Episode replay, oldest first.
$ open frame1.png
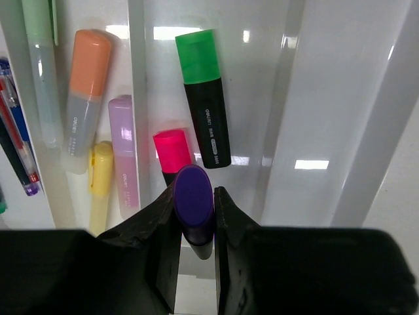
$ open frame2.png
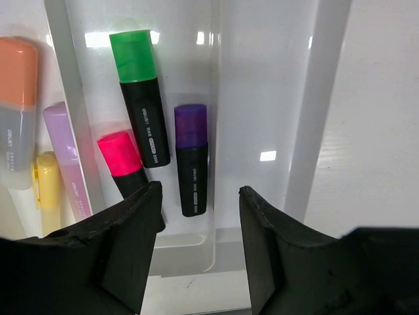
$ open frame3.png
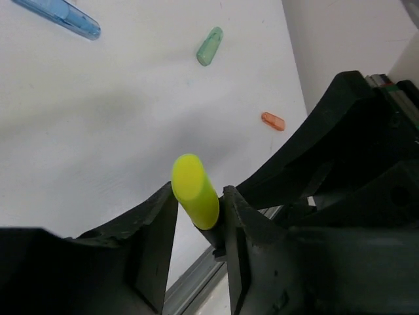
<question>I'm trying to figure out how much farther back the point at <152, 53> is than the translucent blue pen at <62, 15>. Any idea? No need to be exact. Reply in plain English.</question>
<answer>9 cm farther.</answer>
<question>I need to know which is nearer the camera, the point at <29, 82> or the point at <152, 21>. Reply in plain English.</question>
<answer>Looks like the point at <29, 82>.</answer>
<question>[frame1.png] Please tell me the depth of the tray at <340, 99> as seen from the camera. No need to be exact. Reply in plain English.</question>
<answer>Roughly 20 cm.</answer>
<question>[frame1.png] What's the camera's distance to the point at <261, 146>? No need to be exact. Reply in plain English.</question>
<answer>Around 22 cm.</answer>
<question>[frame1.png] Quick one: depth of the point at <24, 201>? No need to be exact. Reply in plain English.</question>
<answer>It's 26 cm away.</answer>
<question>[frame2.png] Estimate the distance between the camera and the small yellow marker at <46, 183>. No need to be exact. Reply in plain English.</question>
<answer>Approximately 20 cm.</answer>
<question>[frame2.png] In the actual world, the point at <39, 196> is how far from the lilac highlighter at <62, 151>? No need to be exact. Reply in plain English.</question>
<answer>Roughly 5 cm in a straight line.</answer>
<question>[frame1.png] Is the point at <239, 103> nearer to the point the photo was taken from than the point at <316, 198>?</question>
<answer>Yes</answer>
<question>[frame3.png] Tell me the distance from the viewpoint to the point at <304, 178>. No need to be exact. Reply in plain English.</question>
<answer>Estimated at 16 cm.</answer>
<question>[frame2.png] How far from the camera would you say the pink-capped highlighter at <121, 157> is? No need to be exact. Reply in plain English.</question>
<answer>The pink-capped highlighter at <121, 157> sits about 21 cm away.</answer>
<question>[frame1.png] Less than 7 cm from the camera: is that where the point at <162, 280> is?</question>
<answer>Yes</answer>
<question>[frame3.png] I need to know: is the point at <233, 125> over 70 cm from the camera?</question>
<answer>No</answer>
